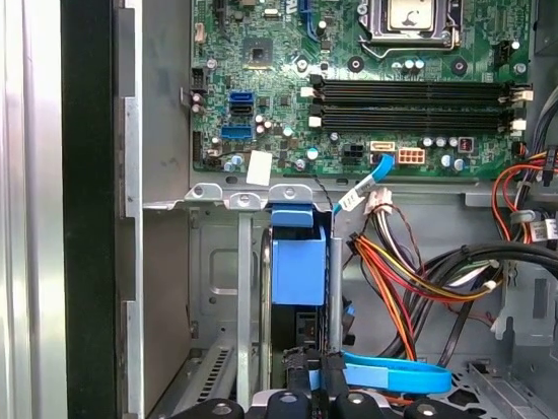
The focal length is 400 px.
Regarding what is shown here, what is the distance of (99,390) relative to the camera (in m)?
0.150

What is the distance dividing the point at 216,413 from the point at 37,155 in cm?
30.6

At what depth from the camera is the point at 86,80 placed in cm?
14.6

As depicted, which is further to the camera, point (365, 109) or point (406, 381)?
point (365, 109)

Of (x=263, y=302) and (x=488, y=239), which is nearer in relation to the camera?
(x=263, y=302)

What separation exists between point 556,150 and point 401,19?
141mm

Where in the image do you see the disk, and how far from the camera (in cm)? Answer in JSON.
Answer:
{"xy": [298, 264], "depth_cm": 16.2}

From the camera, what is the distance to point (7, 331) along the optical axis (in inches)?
13.28

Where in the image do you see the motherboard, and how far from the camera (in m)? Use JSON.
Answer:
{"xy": [370, 69], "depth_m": 0.297}

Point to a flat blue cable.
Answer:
(396, 376)

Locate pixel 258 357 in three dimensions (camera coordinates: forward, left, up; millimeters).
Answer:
(170, 9, -63)

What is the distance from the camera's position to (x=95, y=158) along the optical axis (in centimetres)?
14.7

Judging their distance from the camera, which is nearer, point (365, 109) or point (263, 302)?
point (263, 302)

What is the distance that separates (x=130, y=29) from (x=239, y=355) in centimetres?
13.6

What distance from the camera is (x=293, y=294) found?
0.163 m

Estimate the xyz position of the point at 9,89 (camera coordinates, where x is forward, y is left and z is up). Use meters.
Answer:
(0.329, 0.218, 0.097)

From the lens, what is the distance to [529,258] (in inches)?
9.08

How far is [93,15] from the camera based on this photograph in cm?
14.5

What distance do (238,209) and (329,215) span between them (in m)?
0.038

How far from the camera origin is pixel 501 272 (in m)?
0.263
